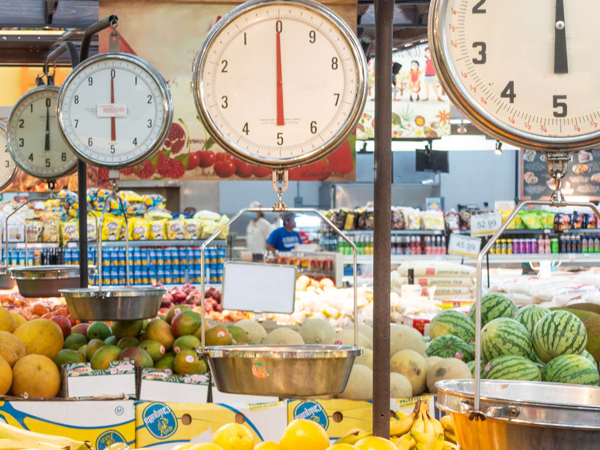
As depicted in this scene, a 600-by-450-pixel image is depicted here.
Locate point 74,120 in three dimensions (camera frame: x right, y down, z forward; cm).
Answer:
(-83, -39, 319)

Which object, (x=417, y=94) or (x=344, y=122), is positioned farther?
(x=417, y=94)

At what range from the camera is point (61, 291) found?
3.00 m

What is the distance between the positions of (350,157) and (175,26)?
1.26 meters

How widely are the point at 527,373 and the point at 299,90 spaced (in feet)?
5.46

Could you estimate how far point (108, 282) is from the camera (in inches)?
284

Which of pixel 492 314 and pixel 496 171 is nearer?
pixel 492 314

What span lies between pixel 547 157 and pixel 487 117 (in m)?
0.13

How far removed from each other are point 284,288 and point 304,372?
1.35 feet

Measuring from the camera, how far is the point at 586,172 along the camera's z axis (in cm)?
1065

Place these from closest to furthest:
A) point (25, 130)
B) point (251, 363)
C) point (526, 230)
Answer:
1. point (251, 363)
2. point (25, 130)
3. point (526, 230)

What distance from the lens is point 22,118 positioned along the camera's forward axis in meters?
3.99

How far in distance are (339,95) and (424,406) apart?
826 mm

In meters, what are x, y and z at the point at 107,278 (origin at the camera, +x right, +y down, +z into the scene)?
(-1.63, 0.46, 7.36)

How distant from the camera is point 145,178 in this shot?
4.86 meters

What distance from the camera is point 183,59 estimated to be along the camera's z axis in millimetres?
4718

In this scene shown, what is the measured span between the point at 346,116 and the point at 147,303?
4.27ft

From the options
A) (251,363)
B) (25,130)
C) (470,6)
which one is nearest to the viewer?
(470,6)

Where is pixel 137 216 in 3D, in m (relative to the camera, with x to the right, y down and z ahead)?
(-1.50, -0.08, 8.01)

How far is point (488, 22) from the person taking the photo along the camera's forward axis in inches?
56.0

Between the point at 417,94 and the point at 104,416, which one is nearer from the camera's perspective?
the point at 104,416

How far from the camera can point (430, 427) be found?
2227 millimetres

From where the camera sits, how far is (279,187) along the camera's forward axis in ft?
6.41
